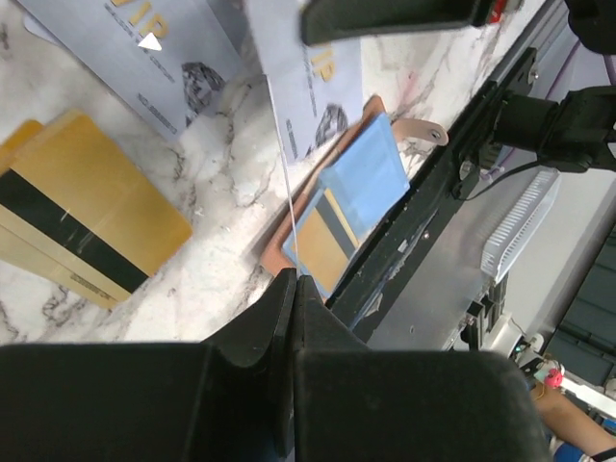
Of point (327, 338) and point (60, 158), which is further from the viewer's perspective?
point (60, 158)

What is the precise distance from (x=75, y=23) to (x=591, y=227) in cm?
279.4

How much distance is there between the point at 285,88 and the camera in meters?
0.164

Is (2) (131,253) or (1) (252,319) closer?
(1) (252,319)

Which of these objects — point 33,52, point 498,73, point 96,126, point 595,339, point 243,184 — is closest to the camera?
point 33,52

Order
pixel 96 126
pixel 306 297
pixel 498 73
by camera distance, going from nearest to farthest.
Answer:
pixel 306 297 → pixel 96 126 → pixel 498 73

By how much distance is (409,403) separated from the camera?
0.031m

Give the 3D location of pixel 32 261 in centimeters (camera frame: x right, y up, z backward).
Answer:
(-12.2, -1.1, -16.3)

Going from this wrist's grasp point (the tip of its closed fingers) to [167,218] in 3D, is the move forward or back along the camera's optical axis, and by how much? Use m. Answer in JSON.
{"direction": "forward", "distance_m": 0.054}

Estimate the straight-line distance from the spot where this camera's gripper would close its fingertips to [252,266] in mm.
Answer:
127

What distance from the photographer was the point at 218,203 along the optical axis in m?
0.226

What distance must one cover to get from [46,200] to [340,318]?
1.002 ft

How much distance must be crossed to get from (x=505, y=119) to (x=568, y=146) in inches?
3.12

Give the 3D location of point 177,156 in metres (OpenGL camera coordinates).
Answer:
(-0.069, 0.041, -0.195)

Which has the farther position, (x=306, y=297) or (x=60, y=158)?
(x=60, y=158)

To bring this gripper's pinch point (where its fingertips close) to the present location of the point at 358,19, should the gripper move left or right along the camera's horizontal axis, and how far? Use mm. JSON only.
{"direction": "right", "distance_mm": 26}

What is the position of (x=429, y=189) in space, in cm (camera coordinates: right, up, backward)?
(13.9, 5.4, -44.0)

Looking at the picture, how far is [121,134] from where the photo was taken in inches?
6.70

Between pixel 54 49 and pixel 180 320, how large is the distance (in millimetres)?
161

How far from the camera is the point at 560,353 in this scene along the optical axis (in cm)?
198.9

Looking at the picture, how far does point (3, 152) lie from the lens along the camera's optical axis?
0.141 m

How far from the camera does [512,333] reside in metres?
1.026

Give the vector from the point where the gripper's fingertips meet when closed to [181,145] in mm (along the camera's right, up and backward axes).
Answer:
(-60, 65, -45)

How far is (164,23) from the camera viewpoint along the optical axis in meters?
0.162

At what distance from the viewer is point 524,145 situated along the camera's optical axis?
1.487ft

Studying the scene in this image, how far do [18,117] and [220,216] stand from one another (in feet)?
0.364

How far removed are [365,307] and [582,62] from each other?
24.14 inches
